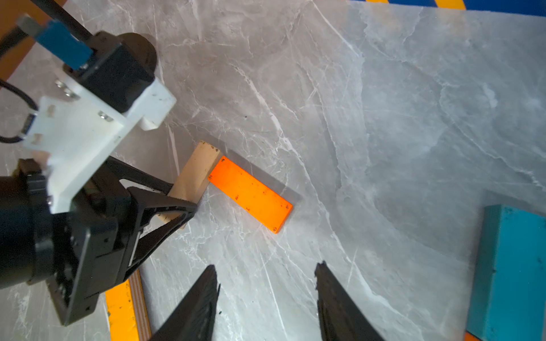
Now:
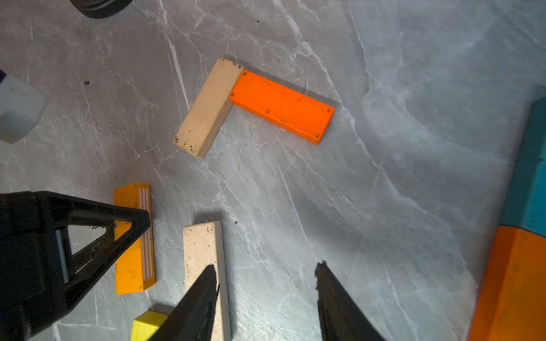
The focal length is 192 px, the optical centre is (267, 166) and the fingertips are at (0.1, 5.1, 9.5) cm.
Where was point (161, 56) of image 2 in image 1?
[161, 141]
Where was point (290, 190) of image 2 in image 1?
[271, 281]
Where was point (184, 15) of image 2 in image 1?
[183, 106]
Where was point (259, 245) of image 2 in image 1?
[241, 339]
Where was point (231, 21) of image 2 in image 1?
[223, 114]
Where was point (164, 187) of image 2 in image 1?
[155, 270]
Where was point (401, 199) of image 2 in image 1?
[373, 297]
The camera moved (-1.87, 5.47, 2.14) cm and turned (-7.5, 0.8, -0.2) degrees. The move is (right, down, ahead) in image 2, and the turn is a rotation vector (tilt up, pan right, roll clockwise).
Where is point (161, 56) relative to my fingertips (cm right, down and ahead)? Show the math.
Same point in image 1: (161, 141)
Lens distortion: small, but non-square pixels can throw off triangulation
Depth by eye ≈ 21.5 cm
Right of the camera ≈ -11.9 cm
Down from the camera ≈ -11.6 cm
From the fingertips = (right, down, depth) - fingertips = (-11.9, -11.6, 21.5) - (0.1, 5.1, 9.5) = (-12.0, -16.7, 12.0) cm
Is that point where the fingertips would close? no
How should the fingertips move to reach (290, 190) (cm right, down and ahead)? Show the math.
Same point in image 1: (271, 281)
Lens distortion: small, but non-square pixels can throw off triangulation
Depth by eye ≈ 16.3 cm
Right of the camera = (x - centre x) · depth / focal length = (290 - 267) · 16.3 / 192 = 2.0 cm
Down from the camera = (y - centre y) · depth / focal length = (190 - 166) · 16.3 / 192 = 2.0 cm
From the fingertips = (right, down, depth) - fingertips = (2.0, 2.0, 16.3) - (0.1, 5.1, 9.5) = (1.9, -3.1, 6.8) cm
Is that point where the fingertips would close? no
